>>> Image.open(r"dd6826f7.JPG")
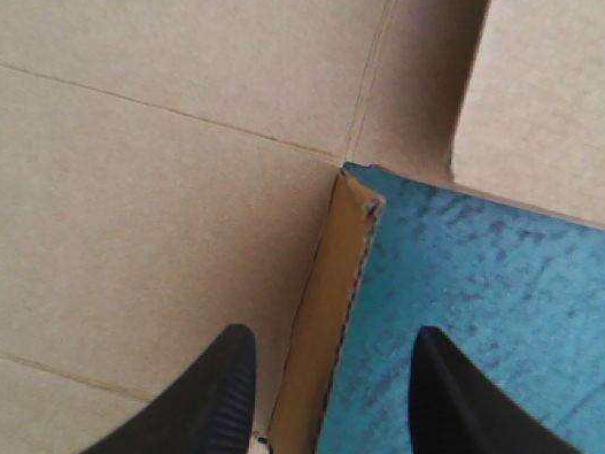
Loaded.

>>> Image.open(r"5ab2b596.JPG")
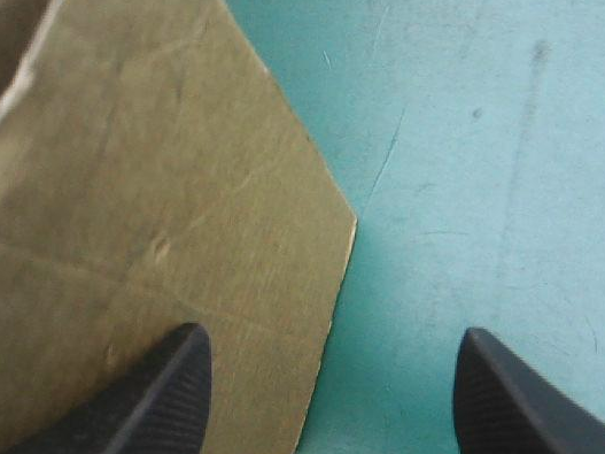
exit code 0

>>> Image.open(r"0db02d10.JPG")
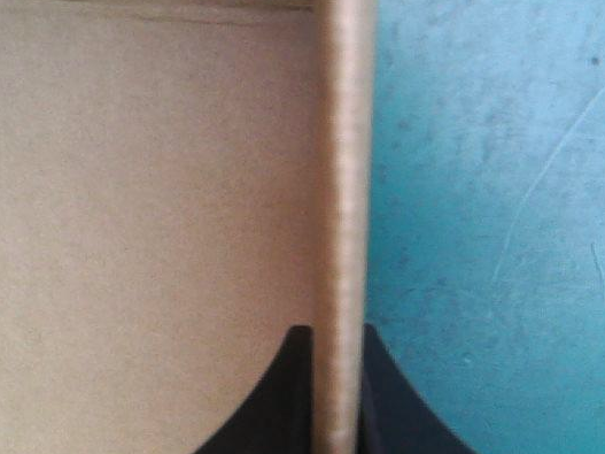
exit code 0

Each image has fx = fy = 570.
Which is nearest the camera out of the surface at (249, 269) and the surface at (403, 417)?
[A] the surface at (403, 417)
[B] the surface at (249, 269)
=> [A] the surface at (403, 417)
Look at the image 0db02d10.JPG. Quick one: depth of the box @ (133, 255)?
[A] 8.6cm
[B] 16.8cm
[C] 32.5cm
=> [B] 16.8cm
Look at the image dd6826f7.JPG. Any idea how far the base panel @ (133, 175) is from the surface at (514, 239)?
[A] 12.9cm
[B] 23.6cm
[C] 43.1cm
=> [A] 12.9cm
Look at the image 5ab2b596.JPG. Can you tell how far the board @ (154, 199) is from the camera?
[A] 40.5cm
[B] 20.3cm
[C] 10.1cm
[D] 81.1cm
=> [C] 10.1cm
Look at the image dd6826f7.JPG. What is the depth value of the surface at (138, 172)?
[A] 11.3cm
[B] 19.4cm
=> [B] 19.4cm
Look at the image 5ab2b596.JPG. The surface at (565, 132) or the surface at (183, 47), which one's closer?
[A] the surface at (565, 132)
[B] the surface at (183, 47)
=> [B] the surface at (183, 47)
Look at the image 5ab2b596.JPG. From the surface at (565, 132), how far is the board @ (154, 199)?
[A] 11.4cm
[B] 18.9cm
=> [B] 18.9cm
